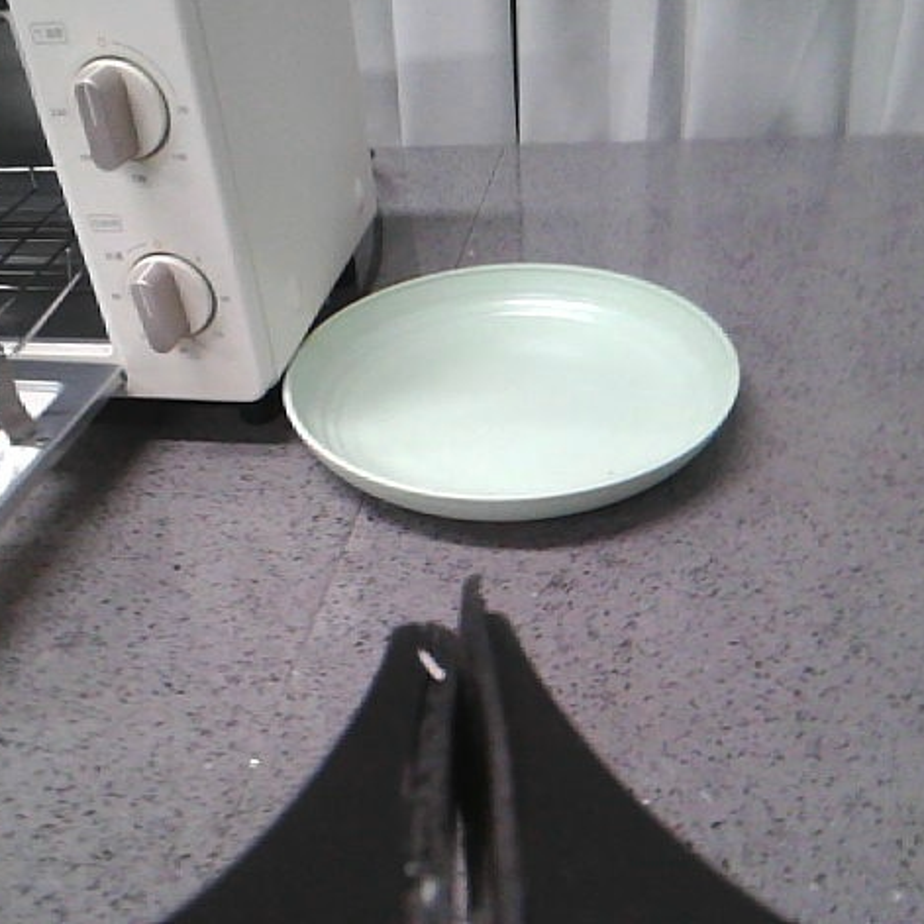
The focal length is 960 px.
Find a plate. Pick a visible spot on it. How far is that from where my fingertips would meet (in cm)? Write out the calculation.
Where the fingertips would meet: pixel (460, 695), depth ≈ 11.7 cm
Plate: pixel (509, 393), depth ≈ 44.6 cm
Ahead = object depth - fingertip depth = 44.6 - 11.7 = 32.9 cm
Right of the fingertips ≈ 3.1 cm
Down from the fingertips ≈ -4.9 cm
Total distance = sqrt(ahead^2 + right^2 + down^2) = sqrt(32.9^2 + 3.1^2 + (-4.9)^2) = 33.4 cm
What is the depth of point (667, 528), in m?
0.366
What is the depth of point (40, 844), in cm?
27.5
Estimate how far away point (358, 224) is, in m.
0.528
